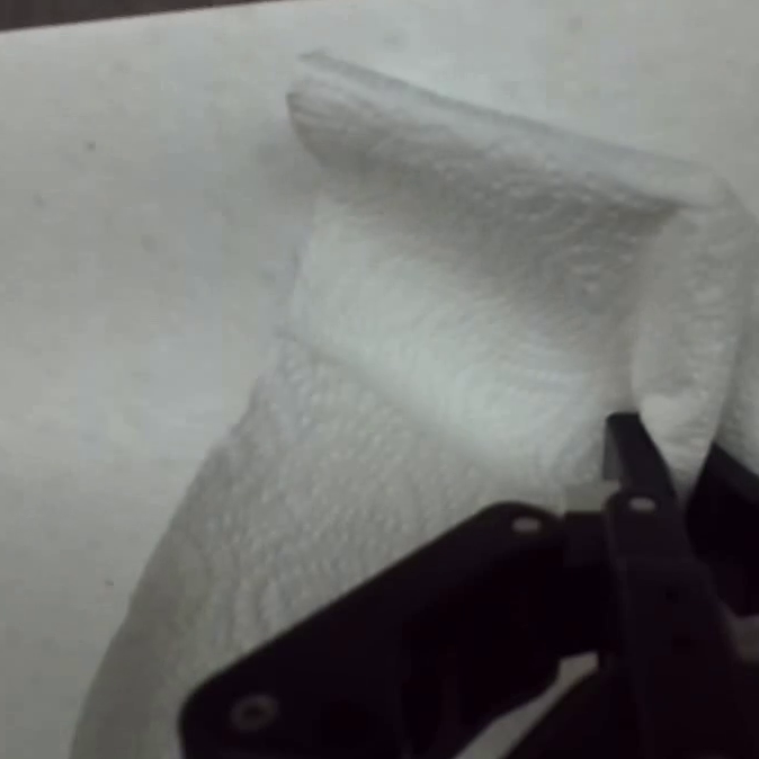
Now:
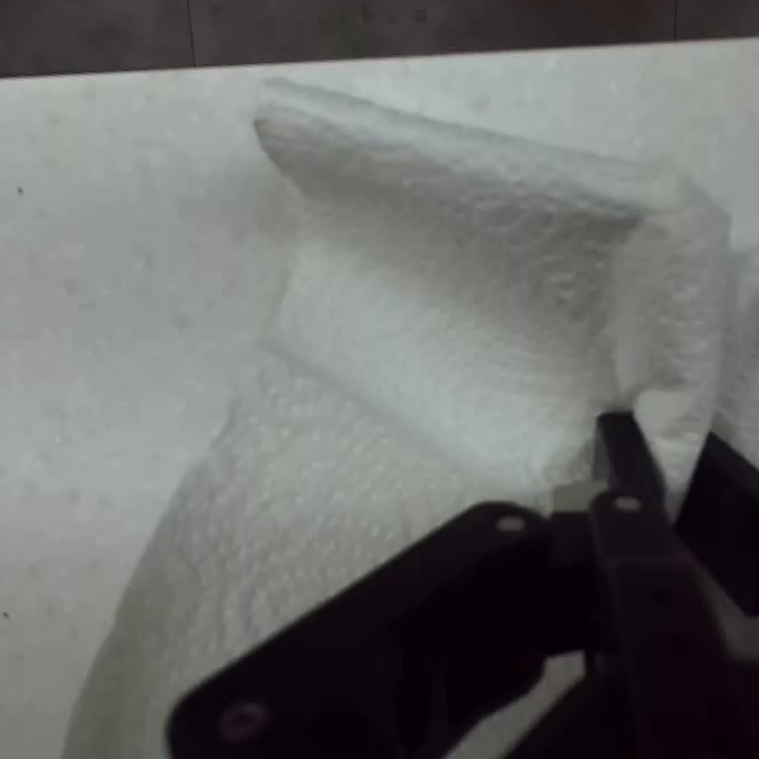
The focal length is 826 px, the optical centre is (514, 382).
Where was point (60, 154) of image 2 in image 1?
[128, 104]
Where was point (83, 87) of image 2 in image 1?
[149, 29]
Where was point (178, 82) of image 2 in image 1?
[250, 19]
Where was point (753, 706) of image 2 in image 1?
on the gripper
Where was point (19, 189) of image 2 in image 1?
[87, 143]
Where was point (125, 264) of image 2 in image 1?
[201, 217]
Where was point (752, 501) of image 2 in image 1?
on the gripper
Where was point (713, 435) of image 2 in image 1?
moved
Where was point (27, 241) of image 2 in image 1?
[98, 198]
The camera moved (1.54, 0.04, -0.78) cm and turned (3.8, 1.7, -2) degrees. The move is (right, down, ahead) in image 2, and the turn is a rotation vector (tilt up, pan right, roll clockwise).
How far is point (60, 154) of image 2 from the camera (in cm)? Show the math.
Match in image 1: (128, 104)
Lens distortion: small
Without the rotation = (128, 104) rotated by (-3.8, -1.7, 2) degrees = (115, 147)
Shift in x = 115 − 60 = 55 px
Pixels from centre = 115 − 514 = -399 px
Depth = (focal length × move right − pixels from centre × move ahead) / shift = (826 × 1.54 − (-399) × (-0.78)) / 55 = (1272.04 − 311.22) / 55 = 960.82 / 55 = 17.5 cm
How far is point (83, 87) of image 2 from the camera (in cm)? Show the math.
Match in image 1: (149, 29)
Lens distortion: small
Without the rotation = (149, 29) rotated by (-3.8, -1.7, 2) degrees = (141, 75)
Shift in x = 141 − 83 = 58 px
Pixels from centre = 141 − 514 = -373 px
Depth = (focal length × move right − pixels from centre × move ahead) / shift = (826 × 1.54 − (-373) × (-0.78)) / 58 = (1272.04 − 290.94) / 58 = 981.1 / 58 = 16.9 cm
